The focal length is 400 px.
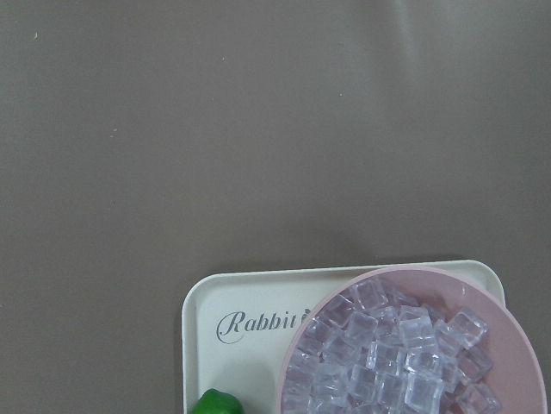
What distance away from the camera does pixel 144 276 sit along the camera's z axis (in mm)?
362

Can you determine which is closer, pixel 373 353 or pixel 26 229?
pixel 373 353

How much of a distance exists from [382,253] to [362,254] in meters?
0.021

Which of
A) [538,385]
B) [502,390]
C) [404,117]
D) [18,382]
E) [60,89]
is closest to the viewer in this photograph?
[538,385]

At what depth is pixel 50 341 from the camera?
0.346 metres

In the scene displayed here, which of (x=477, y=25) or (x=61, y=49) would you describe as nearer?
(x=61, y=49)

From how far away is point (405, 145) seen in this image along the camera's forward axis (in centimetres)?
40.9

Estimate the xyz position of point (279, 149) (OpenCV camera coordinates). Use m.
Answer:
(0.004, -0.058, 0.393)

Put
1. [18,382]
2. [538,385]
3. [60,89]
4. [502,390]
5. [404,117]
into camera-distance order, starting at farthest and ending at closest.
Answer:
1. [404,117]
2. [60,89]
3. [18,382]
4. [502,390]
5. [538,385]

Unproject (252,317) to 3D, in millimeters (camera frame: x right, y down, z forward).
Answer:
(-21, 100, 365)

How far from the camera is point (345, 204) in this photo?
1.291ft

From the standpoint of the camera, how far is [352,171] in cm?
39.9

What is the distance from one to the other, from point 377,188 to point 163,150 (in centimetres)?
21.2

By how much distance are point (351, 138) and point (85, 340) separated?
31.1 centimetres

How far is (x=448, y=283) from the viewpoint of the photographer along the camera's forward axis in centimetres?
30.6

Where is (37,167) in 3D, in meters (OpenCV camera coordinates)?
(-0.218, -0.037, 0.365)

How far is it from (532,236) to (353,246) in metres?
0.191

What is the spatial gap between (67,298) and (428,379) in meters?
0.308

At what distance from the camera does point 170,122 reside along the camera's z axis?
384 mm

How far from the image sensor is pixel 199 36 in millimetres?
400

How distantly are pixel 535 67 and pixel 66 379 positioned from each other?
0.564 meters

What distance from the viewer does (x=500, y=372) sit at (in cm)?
31.8
